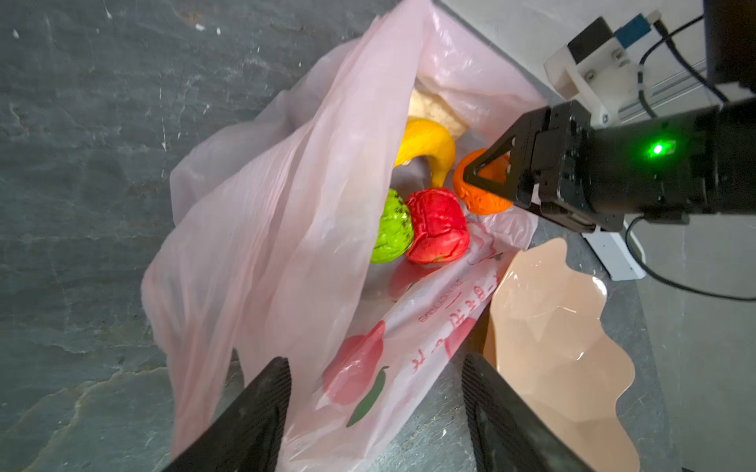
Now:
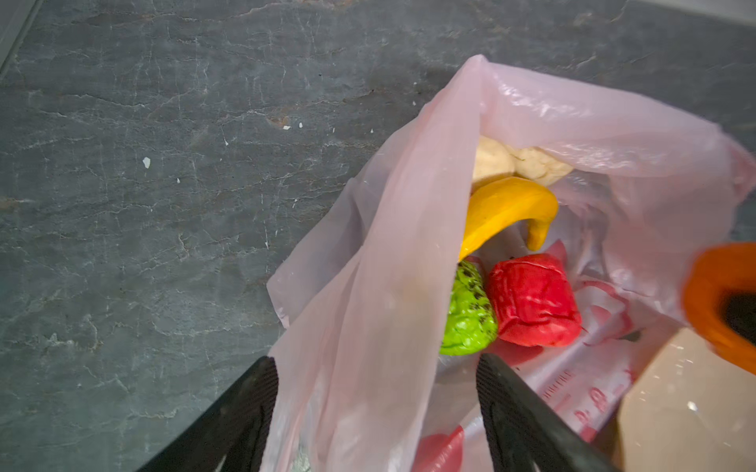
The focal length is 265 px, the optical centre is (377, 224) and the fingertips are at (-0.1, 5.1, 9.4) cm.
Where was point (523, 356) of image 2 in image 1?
[428, 269]
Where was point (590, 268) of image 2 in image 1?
[469, 217]
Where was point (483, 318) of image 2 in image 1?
[405, 221]
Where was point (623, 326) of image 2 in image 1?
[490, 252]
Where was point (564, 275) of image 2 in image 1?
[458, 203]
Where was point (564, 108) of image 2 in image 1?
[470, 56]
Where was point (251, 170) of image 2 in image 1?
[146, 57]
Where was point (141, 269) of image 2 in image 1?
out of view
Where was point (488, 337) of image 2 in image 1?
[407, 240]
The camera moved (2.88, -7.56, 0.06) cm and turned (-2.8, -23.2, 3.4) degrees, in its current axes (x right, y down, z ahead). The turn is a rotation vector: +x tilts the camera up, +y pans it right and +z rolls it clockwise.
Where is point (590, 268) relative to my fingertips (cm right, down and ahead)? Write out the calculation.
Match in image 1: (469, 217)
Lens distortion: small
With the camera's turn undone = (469, 217) rotated by (2.8, 23.2, -3.4) degrees = (618, 189)
Parallax in y = 189 - 268 = -79 px
Pixels from centre = 189 - 224 = -35 px
Depth = (focal length · move down - pixels from centre · move ahead) / parallax = (265 · (-7.56) - (-35) · 0.06) / (-79) = (-2003.4 - (-2.1)) / (-79) = -2001.3 / (-79) = 25.3 cm
Right of the camera ≈ 20.4 cm
Down from the camera ≈ 3.9 cm
Offset = (right, down, depth) - fingertips = (20.4, 3.9, 25.3) - (-0.1, 5.1, 9.4) = (20.5, -1.2, 15.9) cm
Between the fingers? no
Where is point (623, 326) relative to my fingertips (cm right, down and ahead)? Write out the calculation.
Match in image 1: (490, 252)
Lens distortion: small
With the camera's turn undone = (490, 252) rotated by (2.8, 23.2, -3.4) degrees = (655, 233)
Parallax in y = 233 - 326 = -93 px
Pixels from centre = 233 - 224 = 9 px
Depth = (focal length · move down - pixels from centre · move ahead) / parallax = (265 · (-7.56) - 9 · 0.06) / (-93) = (-2003.4 - 0.54) / (-93) = -2003.94 / (-93) = 21.5 cm
Right of the camera ≈ 20.0 cm
Down from the camera ≈ 7.8 cm
Offset = (right, down, depth) - fingertips = (20.0, 7.8, 21.5) - (-0.1, 5.1, 9.4) = (20.1, 2.7, 12.1) cm
Between the fingers? no
